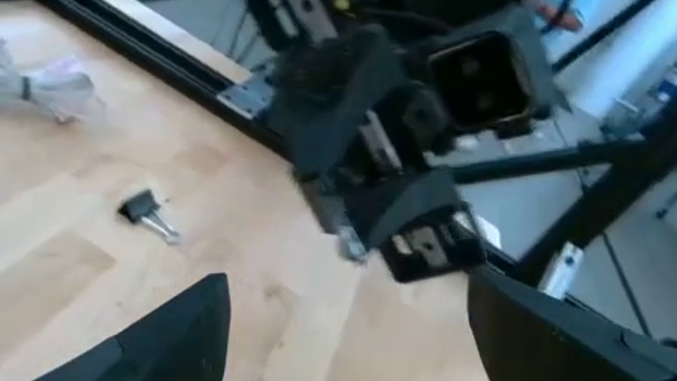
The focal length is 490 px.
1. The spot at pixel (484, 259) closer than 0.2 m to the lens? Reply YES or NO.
NO
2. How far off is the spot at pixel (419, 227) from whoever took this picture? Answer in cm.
26.9
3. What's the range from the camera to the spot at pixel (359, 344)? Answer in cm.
42.7
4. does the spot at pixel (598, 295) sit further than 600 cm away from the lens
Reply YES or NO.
NO
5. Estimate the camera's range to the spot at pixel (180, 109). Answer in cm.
57.3
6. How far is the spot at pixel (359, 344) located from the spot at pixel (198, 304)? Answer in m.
0.363
